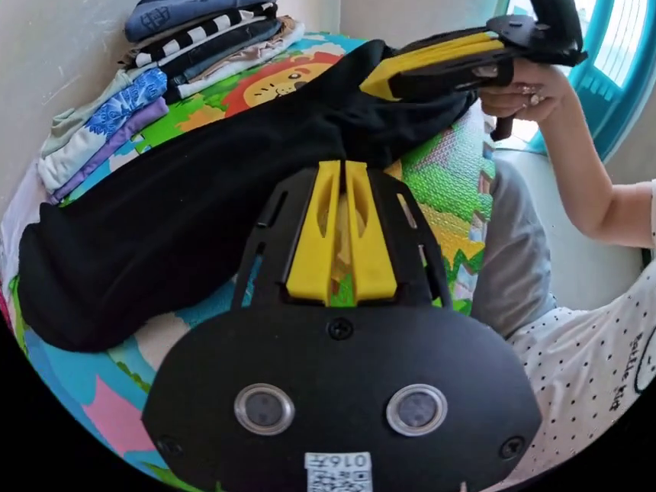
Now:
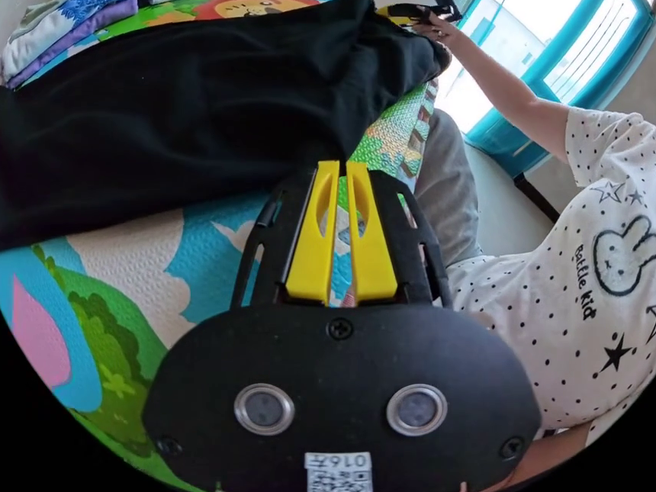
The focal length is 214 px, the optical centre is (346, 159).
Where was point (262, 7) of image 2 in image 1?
[290, 82]
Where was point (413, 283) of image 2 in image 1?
on the gripper
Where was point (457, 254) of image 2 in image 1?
[526, 316]
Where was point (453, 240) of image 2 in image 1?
[521, 303]
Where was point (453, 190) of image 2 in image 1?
[521, 253]
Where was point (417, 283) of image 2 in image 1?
on the gripper
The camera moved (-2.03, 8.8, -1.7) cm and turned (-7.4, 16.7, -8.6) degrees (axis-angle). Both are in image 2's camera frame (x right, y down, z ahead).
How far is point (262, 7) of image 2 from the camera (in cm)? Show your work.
Match in image 1: (290, 82)
Lens distortion: too large to triangulate
Depth by eye ≈ 36.0 cm
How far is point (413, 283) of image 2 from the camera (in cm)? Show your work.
Match in image 1: it moves with the camera, so can't triangulate
Depth by eye ≈ 6.1 cm
